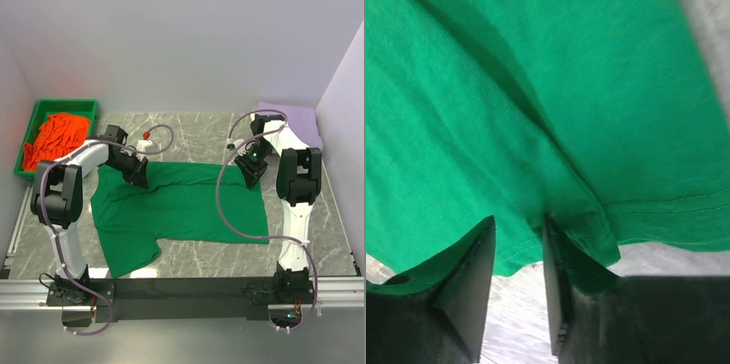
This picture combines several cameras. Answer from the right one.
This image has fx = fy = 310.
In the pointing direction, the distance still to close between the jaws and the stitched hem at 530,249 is 0.8 centimeters.
